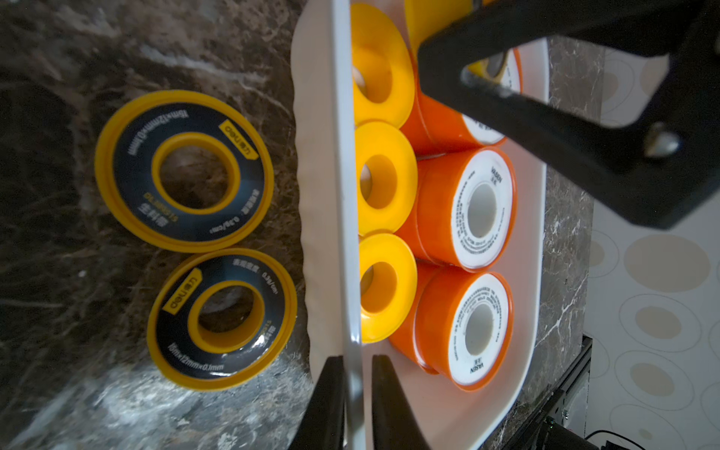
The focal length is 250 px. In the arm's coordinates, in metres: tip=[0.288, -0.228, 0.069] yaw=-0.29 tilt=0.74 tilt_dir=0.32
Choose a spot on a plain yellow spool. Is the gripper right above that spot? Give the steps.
Plain yellow spool: at (388, 283)
Where the gripper would land: (314, 330)
Error right in the image: about 0.046 m
Error up in the image: about 0.014 m
Image right, in the arm's axes = (cos(yaw), sin(yaw)) = (cos(-0.29), sin(-0.29)) = (0.958, -0.286)
Image up, in the arm's axes = (-sin(yaw), cos(yaw)) = (0.286, 0.958)
Move = error right * image right + error up * image up = 0.046 * (0.958, -0.286) + 0.014 * (0.286, 0.958) = (0.048, 0.000) m
Goal = tip + move = (0.288, -0.228) + (0.048, 0.000) = (0.336, -0.228) m
Length of the move = sqrt(0.048^2 + 0.000^2) = 0.048 m
Lined up (within 0.02 m)? 0.048 >= 0.02, so no
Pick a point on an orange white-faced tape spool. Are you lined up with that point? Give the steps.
Orange white-faced tape spool: at (463, 321)
Where the gripper would land: (314, 330)
Error right in the image: about 0.084 m
Error up in the image: about -0.008 m, after correcting for the viewing angle (in raw pixels, the point is above the landing spot)
Image right, in the arm's axes = (cos(yaw), sin(yaw)) = (cos(-0.29), sin(-0.29)) = (0.958, -0.286)
Image up, in the arm's axes = (-sin(yaw), cos(yaw)) = (0.286, 0.958)
Move = error right * image right + error up * image up = 0.084 * (0.958, -0.286) + (-0.008) * (0.286, 0.958) = (0.078, -0.032) m
Goal = tip + move = (0.288, -0.228) + (0.078, -0.032) = (0.366, -0.260) m
Length of the move = sqrt(0.078^2 + (-0.032)^2) = 0.084 m
Lined up (within 0.02 m)? 0.084 >= 0.02, so no
